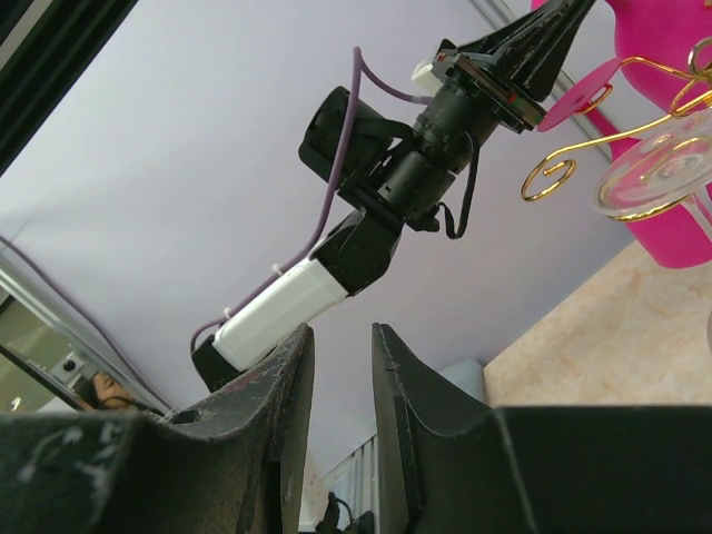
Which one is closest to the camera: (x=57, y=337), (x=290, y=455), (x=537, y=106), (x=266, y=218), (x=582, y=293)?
(x=290, y=455)

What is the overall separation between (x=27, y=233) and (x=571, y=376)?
105.1 centimetres

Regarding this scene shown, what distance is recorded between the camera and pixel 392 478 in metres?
0.091

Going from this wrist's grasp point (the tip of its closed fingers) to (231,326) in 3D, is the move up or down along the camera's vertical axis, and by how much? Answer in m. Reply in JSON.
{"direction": "down", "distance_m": 0.040}

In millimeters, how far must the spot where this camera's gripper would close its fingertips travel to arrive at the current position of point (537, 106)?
248

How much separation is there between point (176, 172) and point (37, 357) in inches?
20.09

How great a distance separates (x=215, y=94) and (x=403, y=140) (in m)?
0.564

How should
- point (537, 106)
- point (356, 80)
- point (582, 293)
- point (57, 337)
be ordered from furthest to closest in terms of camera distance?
point (57, 337)
point (582, 293)
point (356, 80)
point (537, 106)

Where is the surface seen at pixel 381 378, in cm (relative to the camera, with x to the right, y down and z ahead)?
(0.7, 2.8, 11.5)

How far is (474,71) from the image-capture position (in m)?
0.305

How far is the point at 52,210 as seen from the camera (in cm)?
86.9

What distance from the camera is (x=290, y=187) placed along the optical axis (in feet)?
2.732

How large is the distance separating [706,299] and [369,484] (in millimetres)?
632

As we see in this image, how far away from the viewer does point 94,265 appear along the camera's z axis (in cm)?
89.6

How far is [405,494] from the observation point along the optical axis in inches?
2.87

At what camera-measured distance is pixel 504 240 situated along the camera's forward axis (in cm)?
84.7

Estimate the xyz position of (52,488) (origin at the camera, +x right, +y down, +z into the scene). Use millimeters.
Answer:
(-21, 15, 30)

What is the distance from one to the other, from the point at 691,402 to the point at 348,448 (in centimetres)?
70.3

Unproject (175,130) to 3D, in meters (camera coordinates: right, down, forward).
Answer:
(-0.339, -0.263, 0.813)

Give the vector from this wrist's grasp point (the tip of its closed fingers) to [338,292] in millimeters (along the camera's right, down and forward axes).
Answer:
(-12, 0, 261)

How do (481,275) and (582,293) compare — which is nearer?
(582,293)

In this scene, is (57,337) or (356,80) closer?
(356,80)

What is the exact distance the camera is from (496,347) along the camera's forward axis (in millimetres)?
910

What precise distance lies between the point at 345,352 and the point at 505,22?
0.681 m

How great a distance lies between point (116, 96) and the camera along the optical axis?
80.2 cm

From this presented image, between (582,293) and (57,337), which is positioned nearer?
(582,293)

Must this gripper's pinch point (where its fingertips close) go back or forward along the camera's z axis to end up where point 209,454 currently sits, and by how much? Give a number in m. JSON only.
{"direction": "back", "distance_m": 0.105}
